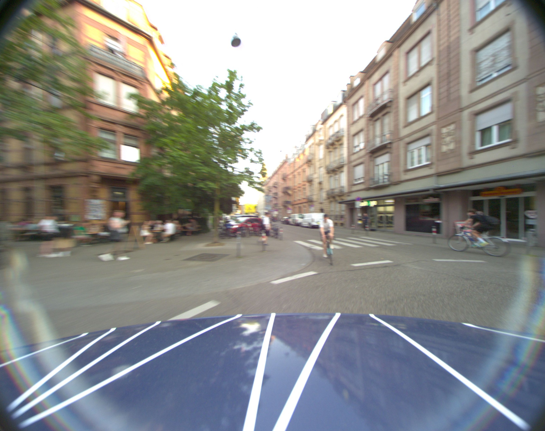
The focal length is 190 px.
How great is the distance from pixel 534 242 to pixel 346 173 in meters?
16.4

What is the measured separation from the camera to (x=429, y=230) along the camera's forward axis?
13.2 m

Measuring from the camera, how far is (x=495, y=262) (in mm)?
6772

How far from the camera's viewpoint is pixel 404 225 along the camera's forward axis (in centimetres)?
1510

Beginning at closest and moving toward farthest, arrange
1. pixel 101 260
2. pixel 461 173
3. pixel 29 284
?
pixel 29 284 < pixel 101 260 < pixel 461 173

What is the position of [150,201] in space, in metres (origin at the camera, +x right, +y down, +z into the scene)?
(-8.84, -1.15, 13.76)

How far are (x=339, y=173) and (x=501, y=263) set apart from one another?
19.7m

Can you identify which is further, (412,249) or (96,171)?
(96,171)

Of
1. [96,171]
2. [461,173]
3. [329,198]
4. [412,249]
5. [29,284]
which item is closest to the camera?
[29,284]

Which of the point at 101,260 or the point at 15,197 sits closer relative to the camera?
the point at 101,260

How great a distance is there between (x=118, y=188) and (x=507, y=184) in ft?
73.7

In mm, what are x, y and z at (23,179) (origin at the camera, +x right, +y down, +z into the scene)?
(-17869, -2745, 13678)

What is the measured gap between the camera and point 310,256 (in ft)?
27.1

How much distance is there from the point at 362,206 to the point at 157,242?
59.0 feet

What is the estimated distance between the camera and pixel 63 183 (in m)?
13.0

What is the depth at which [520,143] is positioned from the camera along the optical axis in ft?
29.6

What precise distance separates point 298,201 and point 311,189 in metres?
7.78

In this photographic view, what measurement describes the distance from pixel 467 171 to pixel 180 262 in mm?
15760

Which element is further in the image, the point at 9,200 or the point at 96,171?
the point at 9,200

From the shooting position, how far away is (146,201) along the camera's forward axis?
15.1 meters

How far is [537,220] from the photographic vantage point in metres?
8.40

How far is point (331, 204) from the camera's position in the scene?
27.5 metres

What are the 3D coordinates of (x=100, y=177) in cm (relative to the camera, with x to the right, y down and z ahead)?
(-1136, -264, 1258)
